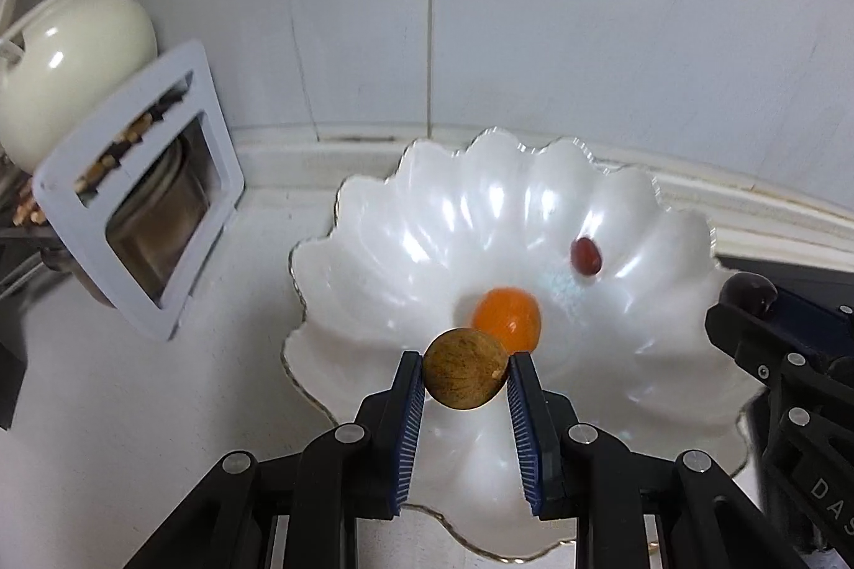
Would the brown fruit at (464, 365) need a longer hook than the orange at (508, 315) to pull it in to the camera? No.
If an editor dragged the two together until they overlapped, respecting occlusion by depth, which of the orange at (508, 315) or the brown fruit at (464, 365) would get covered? The orange.
